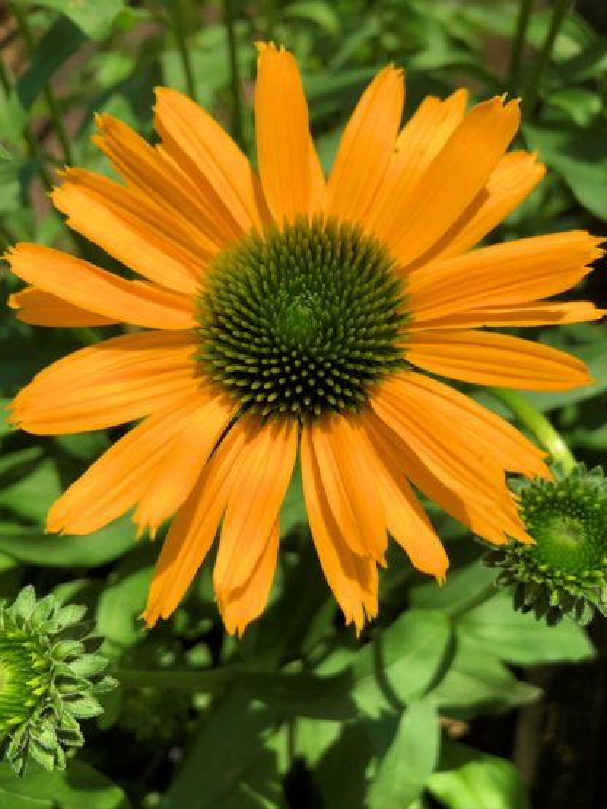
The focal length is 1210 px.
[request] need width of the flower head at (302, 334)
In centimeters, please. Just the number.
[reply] 9.7
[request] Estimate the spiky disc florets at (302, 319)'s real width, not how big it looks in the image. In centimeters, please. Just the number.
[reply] 3.3
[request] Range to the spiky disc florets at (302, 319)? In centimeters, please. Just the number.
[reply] 20.1
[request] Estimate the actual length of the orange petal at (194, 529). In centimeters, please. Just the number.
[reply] 3.4
